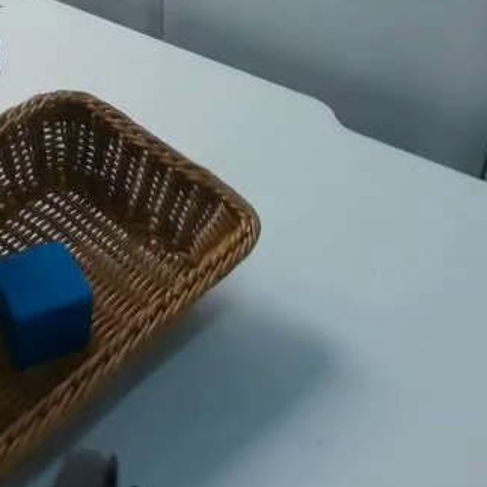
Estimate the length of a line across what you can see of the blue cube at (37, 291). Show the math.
Actual size ≈ 7.1 cm
Edges: (24, 251), (60, 356)
Size in the image = √((60 − 24)² + (356 − 251)²) = 111 px
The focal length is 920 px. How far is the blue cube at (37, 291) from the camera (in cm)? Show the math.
Distance = focal length × actual size ÷ size in the image = 920 × 7.1 ÷ 111 = 58.8 cm
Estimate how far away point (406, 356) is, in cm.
61.2
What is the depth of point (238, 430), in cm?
56.2
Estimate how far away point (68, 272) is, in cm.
57.5
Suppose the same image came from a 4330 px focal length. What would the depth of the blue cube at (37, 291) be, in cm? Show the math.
Distance = focal length × actual size ÷ size in the image = 4330 × 7.1 ÷ 111 = 277.0 cm
